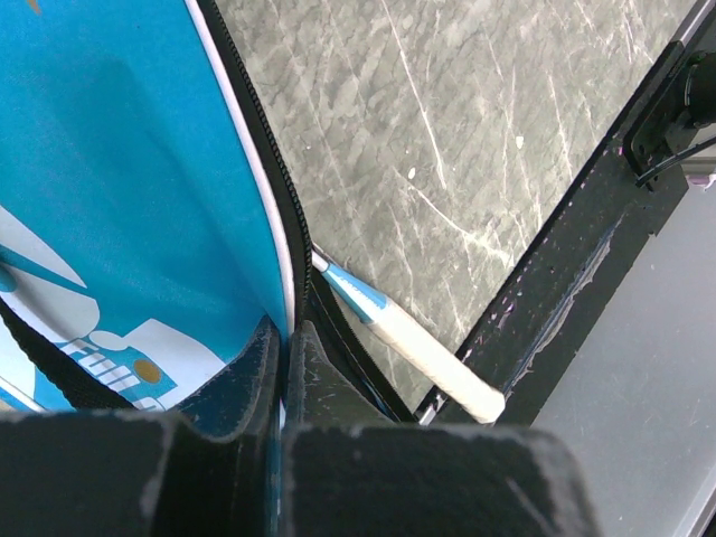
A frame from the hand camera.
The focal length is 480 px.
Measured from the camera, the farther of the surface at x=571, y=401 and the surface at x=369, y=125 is the surface at x=571, y=401.
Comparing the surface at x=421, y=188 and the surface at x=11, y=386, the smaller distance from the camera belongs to the surface at x=11, y=386.
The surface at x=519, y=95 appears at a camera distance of 15.2in.
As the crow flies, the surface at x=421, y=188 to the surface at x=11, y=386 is 10.9in.
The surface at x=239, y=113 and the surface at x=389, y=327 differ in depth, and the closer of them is the surface at x=239, y=113.
